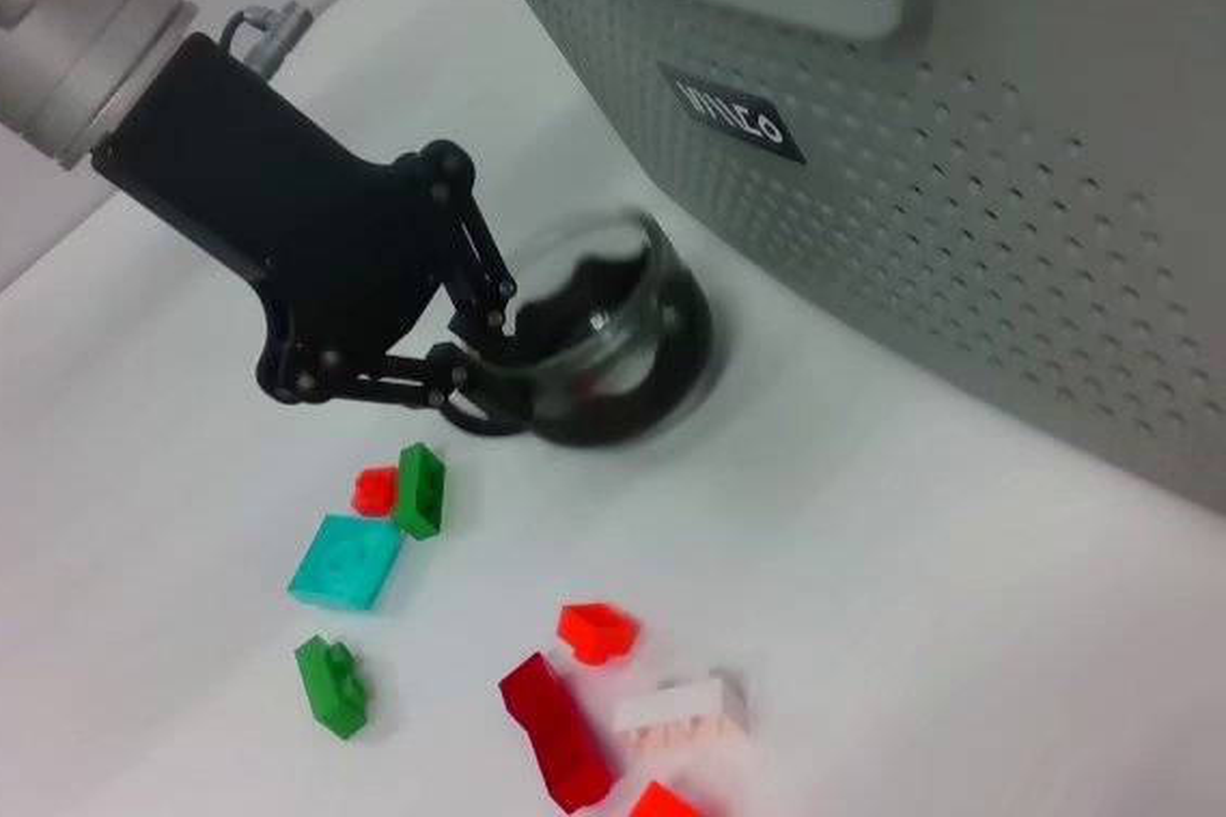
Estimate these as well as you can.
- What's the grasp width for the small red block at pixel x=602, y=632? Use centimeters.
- 2.2 centimetres
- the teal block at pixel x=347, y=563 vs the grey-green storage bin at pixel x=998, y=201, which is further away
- The teal block
